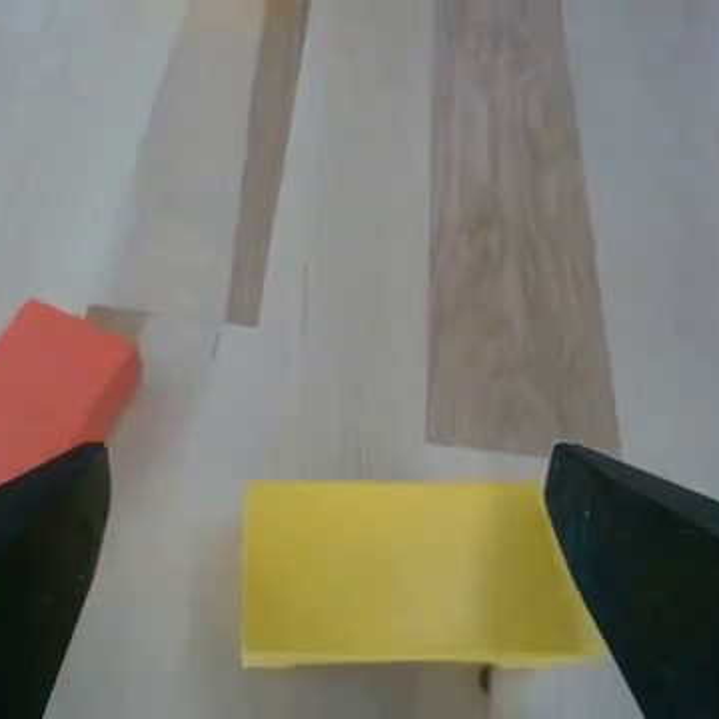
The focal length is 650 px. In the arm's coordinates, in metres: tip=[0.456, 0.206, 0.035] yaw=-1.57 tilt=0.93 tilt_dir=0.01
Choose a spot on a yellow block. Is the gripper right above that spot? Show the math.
Yellow block: at (404, 572)
Going straight down, the gripper lands at: (330, 489)
Gap right in the image ≈ 0.012 m
Gap up in the image ≈ -0.015 m
Image right, in the arm's axes = (cos(yaw), sin(yaw)) = (cos(-1.57), sin(-1.57)) = (0.001, -1.000)
Image up, in the arm's axes = (-sin(yaw), cos(yaw)) = (1.000, 0.001)
Move = gap right * image right + gap up * image up = 0.012 * (0.001, -1.000) + (-0.015) * (1.000, 0.001) = (-0.015, -0.012) m
New position = tip + move = (0.456, 0.206) + (-0.015, -0.012) = (0.441, 0.194) m
Distance to move = sqrt((-0.015)^2 + (-0.012)^2) = 0.019 m
Lined up (within 0.02 m)? 0.019 < 0.02, so yes
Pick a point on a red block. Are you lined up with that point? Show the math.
Red block: at (4, 426)
Going straight down, the gripper lands at: (330, 489)
Gap right in the image ≈ -0.066 m
Gap up in the image ≈ 0.017 m
Image right, in the arm's axes = (cos(yaw), sin(yaw)) = (cos(-1.57), sin(-1.57)) = (0.001, -1.000)
Image up, in the arm's axes = (-sin(yaw), cos(yaw)) = (1.000, 0.001)
Move = gap right * image right + gap up * image up = -0.066 * (0.001, -1.000) + 0.017 * (1.000, 0.001) = (0.017, 0.066) m
New position = tip + move = (0.456, 0.206) + (0.017, 0.066) = (0.473, 0.272) m
Distance to move = sqrt(0.017^2 + 0.066^2) = 0.068 m
Lined up (within 0.02 m)? 0.068 >= 0.02, so no
